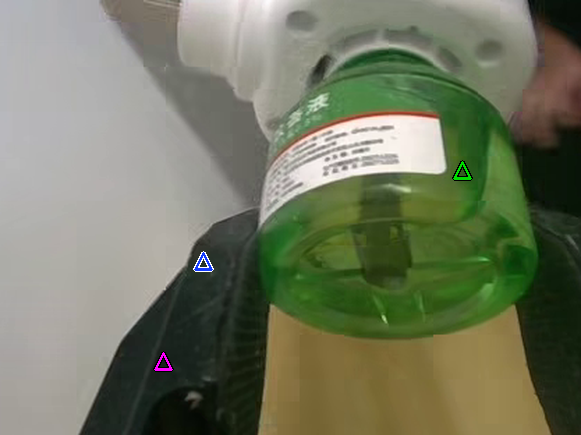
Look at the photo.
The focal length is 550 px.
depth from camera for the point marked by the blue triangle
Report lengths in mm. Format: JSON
{"result_mm": 77}
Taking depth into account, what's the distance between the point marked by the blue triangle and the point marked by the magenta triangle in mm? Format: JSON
{"result_mm": 17}
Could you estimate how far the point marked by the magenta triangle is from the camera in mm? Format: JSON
{"result_mm": 64}
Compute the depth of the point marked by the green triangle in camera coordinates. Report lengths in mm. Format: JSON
{"result_mm": 78}
